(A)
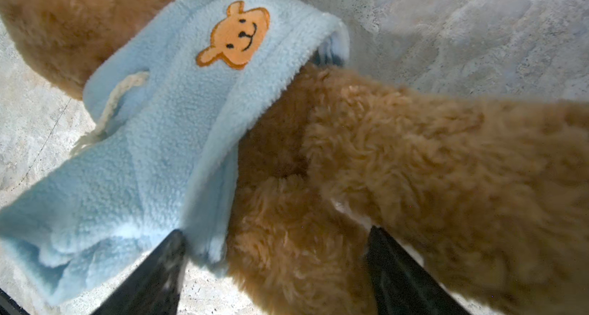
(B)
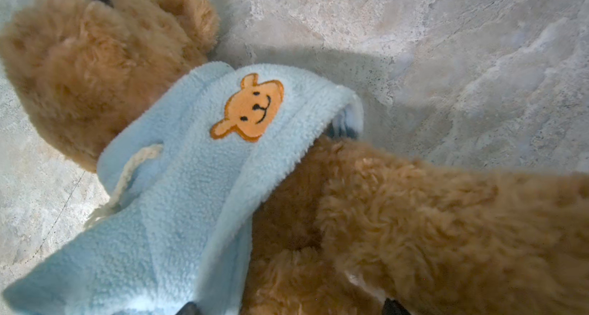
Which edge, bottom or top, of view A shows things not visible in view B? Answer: Bottom.
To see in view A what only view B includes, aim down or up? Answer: Up.
